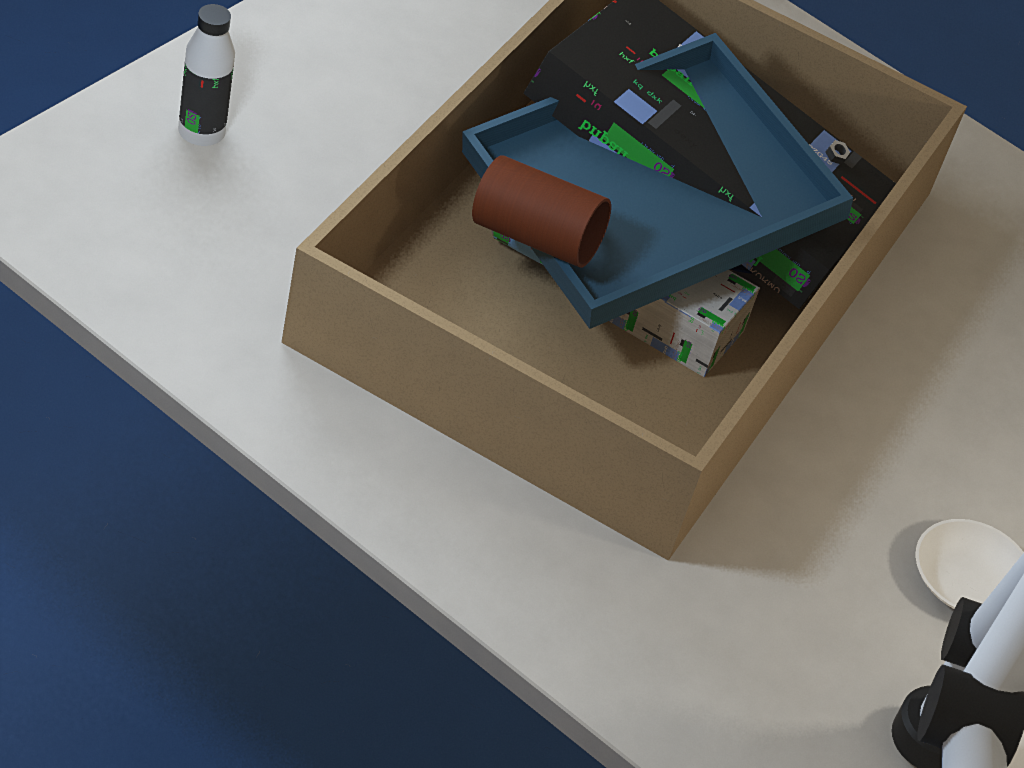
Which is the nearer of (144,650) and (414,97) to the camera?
(414,97)

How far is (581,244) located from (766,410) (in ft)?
0.733

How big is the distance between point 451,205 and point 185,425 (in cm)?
37.4

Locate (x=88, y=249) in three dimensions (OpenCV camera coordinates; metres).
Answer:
(-0.386, -0.123, 2.133)

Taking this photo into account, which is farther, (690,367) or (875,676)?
(690,367)

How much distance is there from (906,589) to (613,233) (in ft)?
1.374

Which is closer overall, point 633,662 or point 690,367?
point 633,662

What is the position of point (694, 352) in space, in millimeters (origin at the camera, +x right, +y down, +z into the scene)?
(168, -29, 2149)

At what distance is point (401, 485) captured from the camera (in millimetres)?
2012

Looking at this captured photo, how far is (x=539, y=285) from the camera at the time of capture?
7.231ft

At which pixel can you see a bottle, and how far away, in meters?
(207, 78), 2.191 meters

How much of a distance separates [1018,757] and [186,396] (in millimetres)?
769

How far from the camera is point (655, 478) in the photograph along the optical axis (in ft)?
6.418

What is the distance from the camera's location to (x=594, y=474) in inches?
78.42

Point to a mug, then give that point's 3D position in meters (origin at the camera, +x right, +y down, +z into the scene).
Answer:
(541, 211), at (0.026, -0.152, 2.063)

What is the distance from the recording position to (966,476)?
2142 mm

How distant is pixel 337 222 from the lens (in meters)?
2.042

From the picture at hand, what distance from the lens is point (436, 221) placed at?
88.08 inches

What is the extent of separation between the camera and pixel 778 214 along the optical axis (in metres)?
2.168
